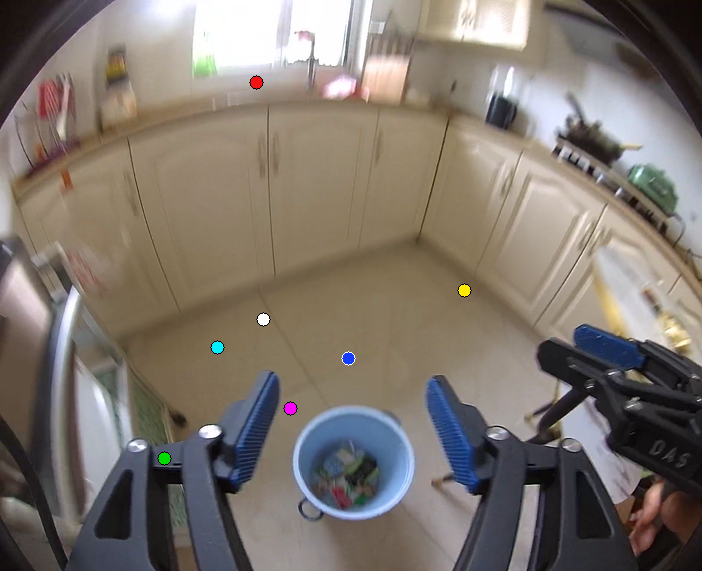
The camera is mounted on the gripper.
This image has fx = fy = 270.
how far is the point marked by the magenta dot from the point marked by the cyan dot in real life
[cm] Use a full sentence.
Measured in 3D, the distance from the point marked by the cyan dot to the point marked by the magenta dot is 38.3 cm.
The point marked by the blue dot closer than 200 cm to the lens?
Yep.
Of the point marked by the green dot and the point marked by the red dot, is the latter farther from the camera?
Yep.
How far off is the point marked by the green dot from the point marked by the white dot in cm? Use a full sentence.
A string stretched from the point marked by the white dot to the point marked by the green dot would measure 112.2 cm.
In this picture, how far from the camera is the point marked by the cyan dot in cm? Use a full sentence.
The distance from the camera to the point marked by the cyan dot is 100.4 cm.
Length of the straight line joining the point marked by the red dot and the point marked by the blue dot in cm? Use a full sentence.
A string stretched from the point marked by the red dot to the point marked by the blue dot would measure 135.4 cm.
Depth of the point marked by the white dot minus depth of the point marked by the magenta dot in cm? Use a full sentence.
Relative to the camera, the point marked by the white dot is deeper than the point marked by the magenta dot by 24.3 cm.
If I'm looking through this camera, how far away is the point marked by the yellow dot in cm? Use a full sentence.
The camera sees the point marked by the yellow dot at a depth of 145.7 cm.
